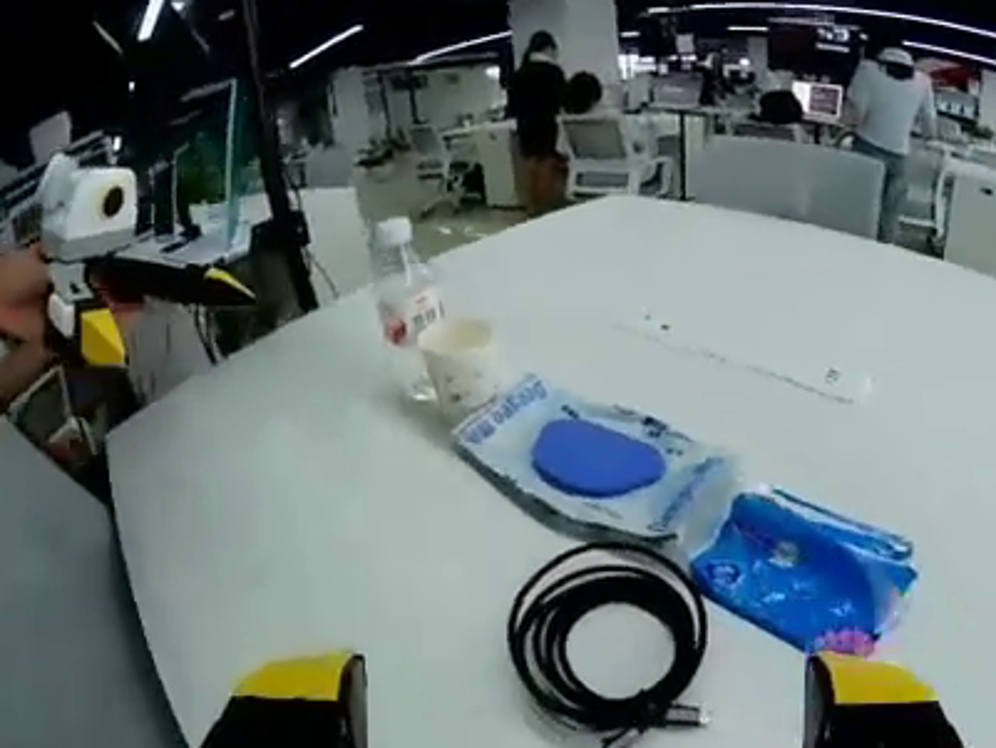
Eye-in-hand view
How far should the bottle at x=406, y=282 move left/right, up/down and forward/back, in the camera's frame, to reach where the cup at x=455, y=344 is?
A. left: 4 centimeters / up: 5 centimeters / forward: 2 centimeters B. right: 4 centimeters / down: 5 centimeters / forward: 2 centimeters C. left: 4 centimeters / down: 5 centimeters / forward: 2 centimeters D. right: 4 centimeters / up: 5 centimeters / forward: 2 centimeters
B
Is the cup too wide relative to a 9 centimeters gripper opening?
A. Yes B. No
B
